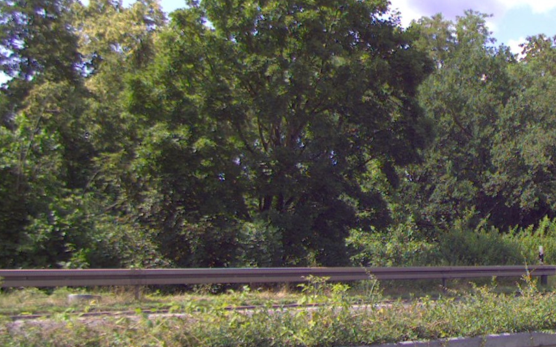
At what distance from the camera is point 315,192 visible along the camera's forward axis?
18.7 meters

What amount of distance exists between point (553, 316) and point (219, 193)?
44.9 feet

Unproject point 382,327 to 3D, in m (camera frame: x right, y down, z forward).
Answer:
(0.63, 0.91, 3.84)

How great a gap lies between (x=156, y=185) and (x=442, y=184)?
16010 millimetres

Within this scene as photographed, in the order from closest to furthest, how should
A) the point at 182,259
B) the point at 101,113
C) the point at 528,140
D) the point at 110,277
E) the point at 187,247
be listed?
the point at 110,277
the point at 187,247
the point at 182,259
the point at 528,140
the point at 101,113

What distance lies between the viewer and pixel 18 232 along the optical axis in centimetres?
1695

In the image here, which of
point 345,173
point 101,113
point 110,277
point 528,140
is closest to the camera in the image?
point 110,277

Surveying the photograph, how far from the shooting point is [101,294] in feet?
47.2

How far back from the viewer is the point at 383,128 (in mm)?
18194

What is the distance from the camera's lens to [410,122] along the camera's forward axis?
17.8 meters

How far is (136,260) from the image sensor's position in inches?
655

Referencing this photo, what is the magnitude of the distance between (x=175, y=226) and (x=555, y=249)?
43.2 feet

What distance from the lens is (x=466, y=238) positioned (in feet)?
68.9

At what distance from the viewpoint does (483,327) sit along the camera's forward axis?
416 centimetres

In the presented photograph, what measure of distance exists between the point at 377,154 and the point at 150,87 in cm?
654

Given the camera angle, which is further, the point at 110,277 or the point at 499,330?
the point at 110,277

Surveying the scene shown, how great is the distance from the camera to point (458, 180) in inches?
1140

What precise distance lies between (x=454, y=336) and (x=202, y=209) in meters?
13.5

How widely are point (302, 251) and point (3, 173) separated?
295 inches

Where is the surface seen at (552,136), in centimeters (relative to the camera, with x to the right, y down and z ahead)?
(1136, -161, 2530)

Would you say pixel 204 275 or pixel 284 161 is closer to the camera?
pixel 204 275

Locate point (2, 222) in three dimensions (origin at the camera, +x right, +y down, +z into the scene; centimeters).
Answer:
(-659, 124, 1754)

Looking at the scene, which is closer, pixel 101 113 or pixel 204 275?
pixel 204 275
